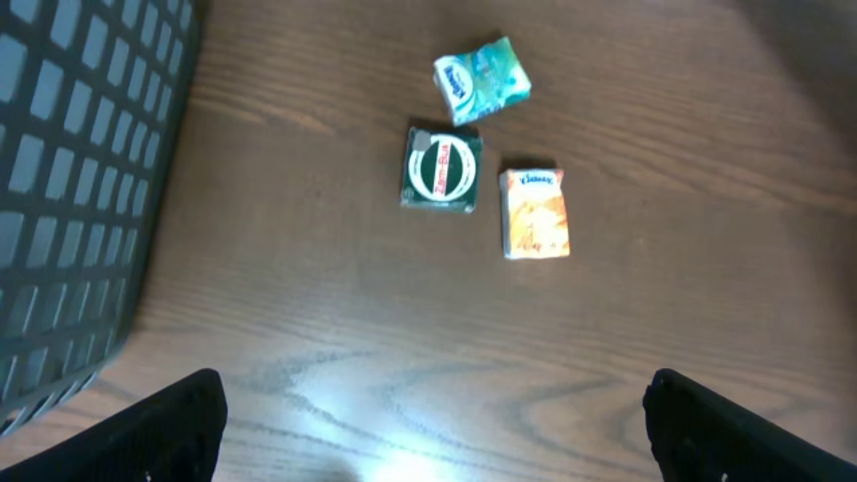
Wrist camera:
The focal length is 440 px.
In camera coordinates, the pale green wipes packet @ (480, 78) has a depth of 36 cm.
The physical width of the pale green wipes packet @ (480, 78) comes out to 7 cm.
